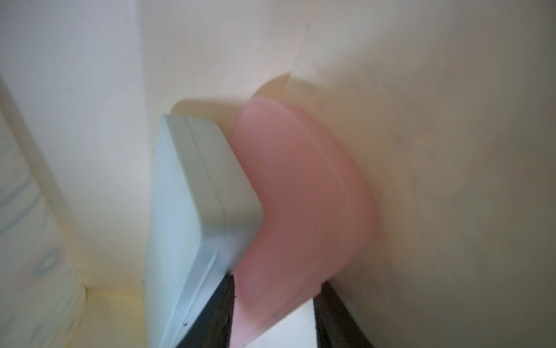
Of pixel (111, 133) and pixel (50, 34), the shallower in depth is pixel (50, 34).
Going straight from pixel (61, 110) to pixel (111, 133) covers 2.2 cm.
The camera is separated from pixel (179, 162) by 8.0 cm.
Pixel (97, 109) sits 9.6 cm from the camera.
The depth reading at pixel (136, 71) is 8.4 cm.
